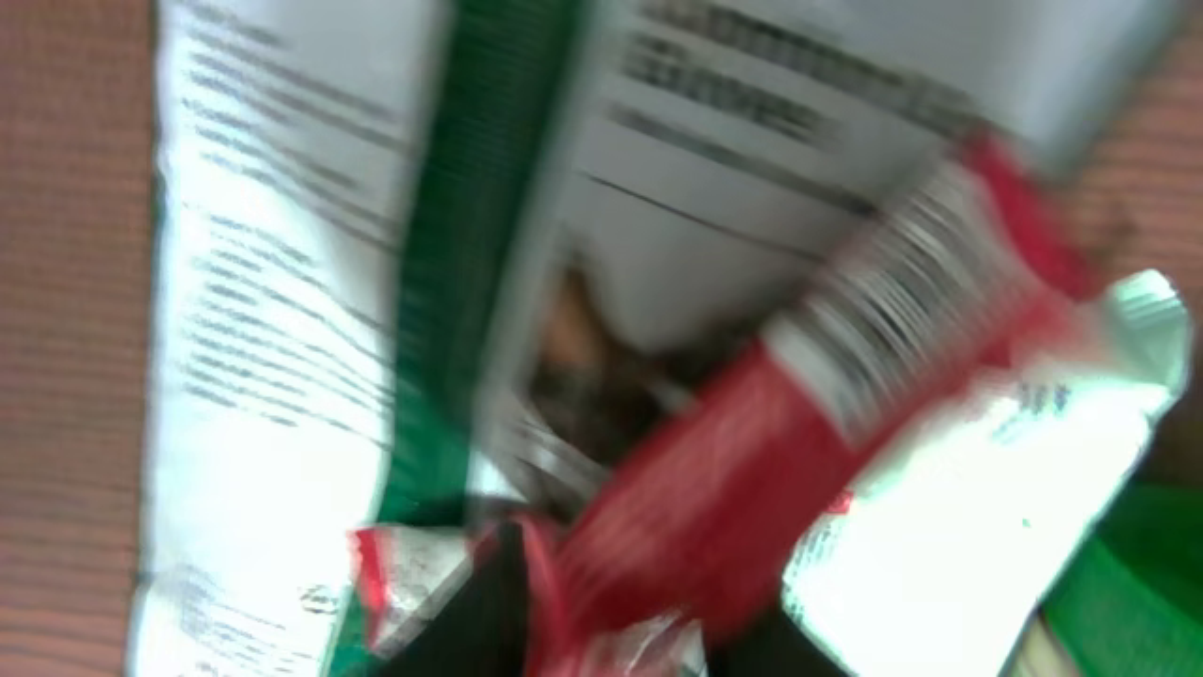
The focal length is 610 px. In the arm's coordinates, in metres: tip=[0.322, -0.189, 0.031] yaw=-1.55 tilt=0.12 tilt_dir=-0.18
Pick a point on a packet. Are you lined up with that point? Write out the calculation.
Packet: at (959, 279)
Where the gripper would land: (597, 479)
Error right in the image ≈ 0.046 m
Error up in the image ≈ 0.045 m
Image right, in the arm's axes = (cos(yaw), sin(yaw)) = (cos(-1.55), sin(-1.55)) = (0.021, -1.000)
Image up, in the arm's axes = (-sin(yaw), cos(yaw)) = (1.000, 0.021)
Move = error right × image right + error up × image up = 0.046 × (0.021, -1.000) + 0.045 × (1.000, 0.021) = (0.046, -0.045) m
Target = tip + move = (0.322, -0.189) + (0.046, -0.045) = (0.368, -0.234) m
Length of the move = √(0.046² + (-0.045)²) = 0.064 m
Lined up (within 0.02 m)? 0.064 ≥ 0.02, so no
